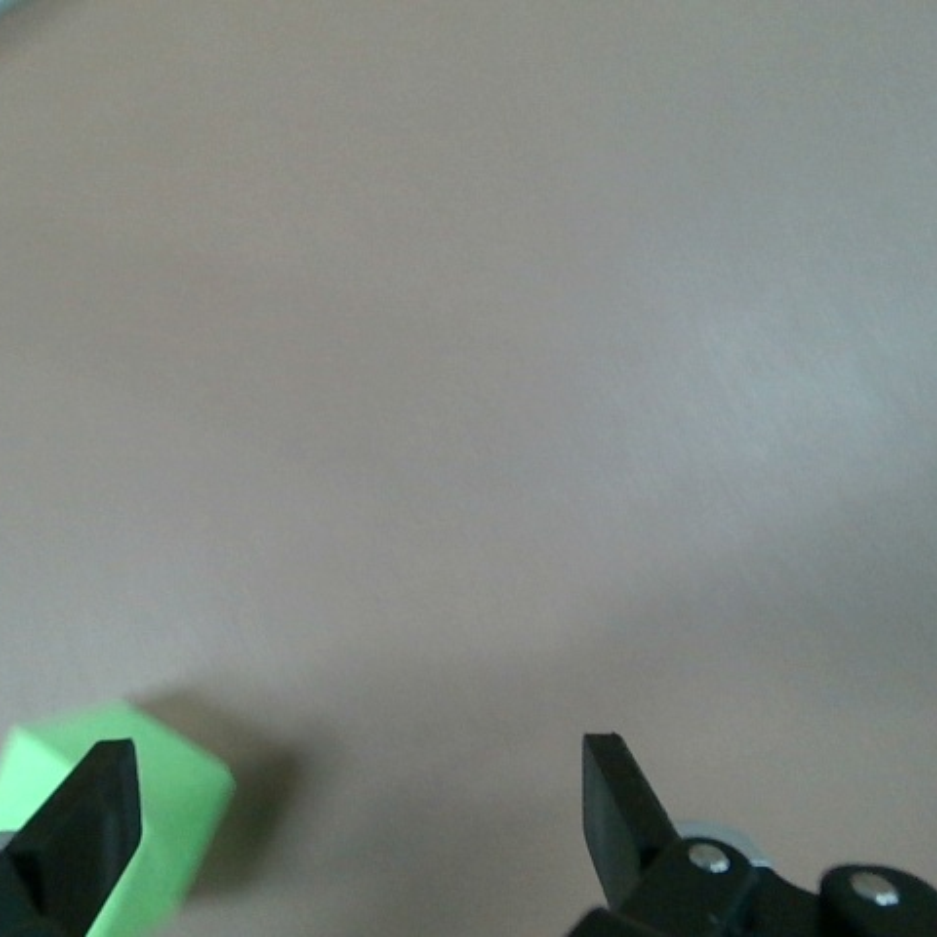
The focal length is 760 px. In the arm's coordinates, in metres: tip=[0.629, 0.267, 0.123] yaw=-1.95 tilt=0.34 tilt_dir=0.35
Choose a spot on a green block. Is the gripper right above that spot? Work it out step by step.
Green block: pixel (184, 781)
Going straight down, the gripper lands at: (458, 672)
Error right in the image ≈ -0.100 m
Error up in the image ≈ -0.038 m
Image right, in the arm's axes = (cos(yaw), sin(yaw)) = (cos(-1.95), sin(-1.95)) = (-0.370, -0.929)
Image up, in the arm's axes = (-sin(yaw), cos(yaw)) = (0.929, -0.370)
Move = error right × image right + error up × image up = -0.100 × (-0.370, -0.929) + (-0.038) × (0.929, -0.370) = (0.002, 0.107) m
Target = tip + move = (0.629, 0.267) + (0.002, 0.107) = (0.631, 0.374) m
Length of the move = √(0.002² + 0.107²) = 0.107 m
Lined up (within 0.02 m)? 0.107 ≥ 0.02, so no
